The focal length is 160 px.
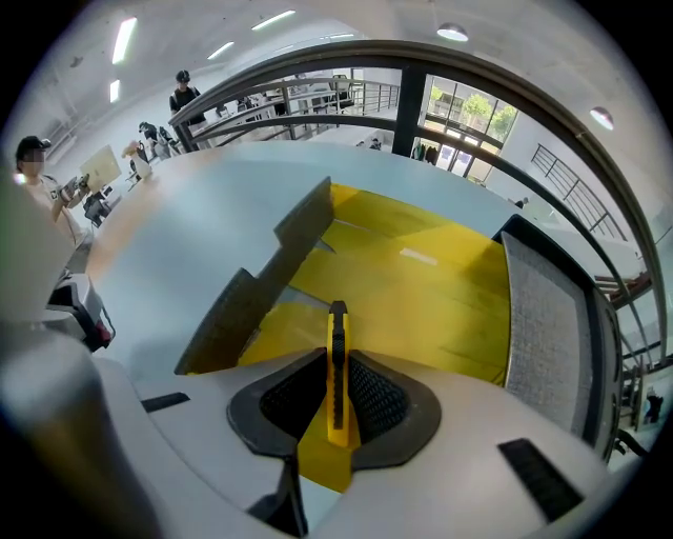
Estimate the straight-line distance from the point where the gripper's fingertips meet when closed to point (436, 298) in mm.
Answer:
121

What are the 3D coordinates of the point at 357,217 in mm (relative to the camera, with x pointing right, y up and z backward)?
(26, 66, -181)

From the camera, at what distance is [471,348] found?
0.119m

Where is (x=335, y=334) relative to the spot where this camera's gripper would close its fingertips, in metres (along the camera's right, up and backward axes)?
(0.008, 0.011, 0.002)

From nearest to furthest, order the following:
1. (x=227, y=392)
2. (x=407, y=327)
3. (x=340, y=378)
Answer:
(x=227, y=392), (x=340, y=378), (x=407, y=327)

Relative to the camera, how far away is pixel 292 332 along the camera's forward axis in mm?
137

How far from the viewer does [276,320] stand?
142 millimetres

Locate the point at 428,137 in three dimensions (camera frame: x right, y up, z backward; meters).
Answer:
(0.262, 0.381, -0.329)

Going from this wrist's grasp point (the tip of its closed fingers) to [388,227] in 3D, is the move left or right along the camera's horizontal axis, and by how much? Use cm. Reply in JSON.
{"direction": "right", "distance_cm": 6.8}

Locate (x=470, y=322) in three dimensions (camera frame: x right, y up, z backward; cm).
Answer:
(13.9, -5.1, -13.1)

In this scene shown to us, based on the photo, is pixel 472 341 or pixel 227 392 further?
pixel 472 341

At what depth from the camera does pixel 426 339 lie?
129 mm

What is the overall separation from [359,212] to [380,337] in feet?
0.441

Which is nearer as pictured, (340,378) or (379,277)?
(340,378)

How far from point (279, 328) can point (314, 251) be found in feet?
0.294

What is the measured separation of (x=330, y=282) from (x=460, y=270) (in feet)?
0.491

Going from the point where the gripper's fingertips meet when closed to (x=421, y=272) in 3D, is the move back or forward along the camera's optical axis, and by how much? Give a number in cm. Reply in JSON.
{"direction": "forward", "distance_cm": 5.3}

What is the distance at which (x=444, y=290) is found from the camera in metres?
0.149

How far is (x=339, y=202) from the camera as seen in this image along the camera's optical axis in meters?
0.176

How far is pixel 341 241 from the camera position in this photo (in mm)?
182

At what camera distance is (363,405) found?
82 mm

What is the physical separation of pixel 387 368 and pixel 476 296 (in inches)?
5.82

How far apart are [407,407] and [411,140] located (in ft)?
1.755

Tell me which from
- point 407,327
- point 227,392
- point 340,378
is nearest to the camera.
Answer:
point 227,392

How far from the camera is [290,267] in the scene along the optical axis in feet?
0.505

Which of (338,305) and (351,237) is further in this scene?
(351,237)

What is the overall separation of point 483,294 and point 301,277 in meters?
0.206
